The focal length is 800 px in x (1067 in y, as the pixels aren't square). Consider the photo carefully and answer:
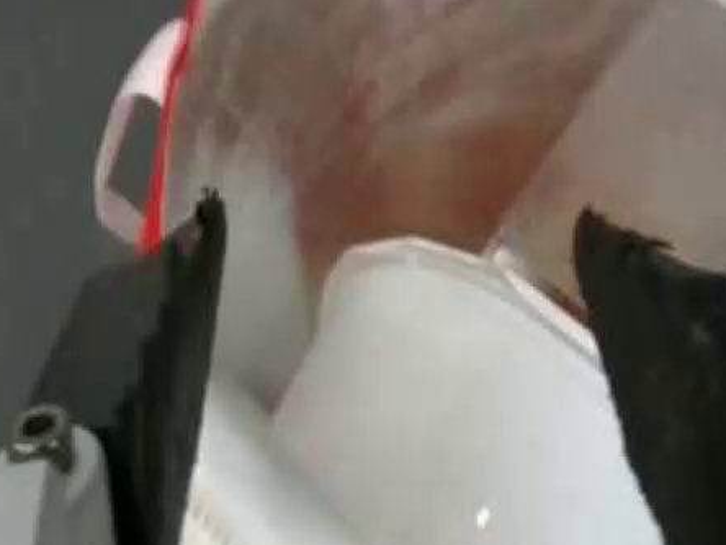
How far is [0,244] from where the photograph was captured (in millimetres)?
420

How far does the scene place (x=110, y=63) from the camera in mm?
494

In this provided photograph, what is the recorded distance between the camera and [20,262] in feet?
1.379

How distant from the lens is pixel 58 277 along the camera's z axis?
426 mm

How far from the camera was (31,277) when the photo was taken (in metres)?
0.420

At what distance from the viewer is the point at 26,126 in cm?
45.3

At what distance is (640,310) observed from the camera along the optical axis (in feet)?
0.378

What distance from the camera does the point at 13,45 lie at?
0.472 meters
